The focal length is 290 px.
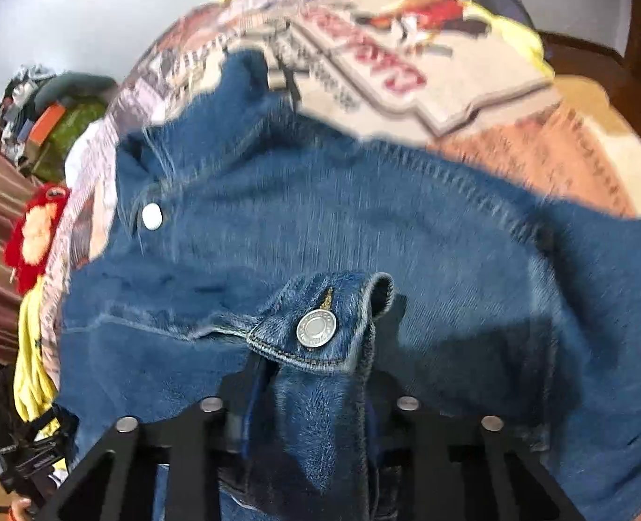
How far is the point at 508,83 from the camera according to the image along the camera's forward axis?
16.7 centimetres

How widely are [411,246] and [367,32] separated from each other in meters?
0.252

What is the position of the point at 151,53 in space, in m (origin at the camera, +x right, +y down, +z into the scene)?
(-0.391, -0.499, 0.463)

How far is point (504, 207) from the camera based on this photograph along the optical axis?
0.133m

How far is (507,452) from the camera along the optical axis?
0.050 meters

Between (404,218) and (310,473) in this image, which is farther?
(404,218)

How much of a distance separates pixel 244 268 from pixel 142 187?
0.448ft

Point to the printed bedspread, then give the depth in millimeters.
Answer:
(469, 98), 173 millimeters

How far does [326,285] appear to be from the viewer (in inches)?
4.28

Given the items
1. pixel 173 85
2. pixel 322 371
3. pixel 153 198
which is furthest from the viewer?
pixel 173 85

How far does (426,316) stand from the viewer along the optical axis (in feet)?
0.404

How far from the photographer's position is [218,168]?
0.188 m

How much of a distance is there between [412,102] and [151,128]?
226mm

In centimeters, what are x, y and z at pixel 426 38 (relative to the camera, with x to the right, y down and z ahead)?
(10.9, -22.4, 21.2)

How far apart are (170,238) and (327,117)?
0.148m

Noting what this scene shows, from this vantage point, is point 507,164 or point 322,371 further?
point 507,164

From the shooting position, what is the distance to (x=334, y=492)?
7.0 centimetres

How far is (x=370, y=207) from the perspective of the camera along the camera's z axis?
0.155 meters
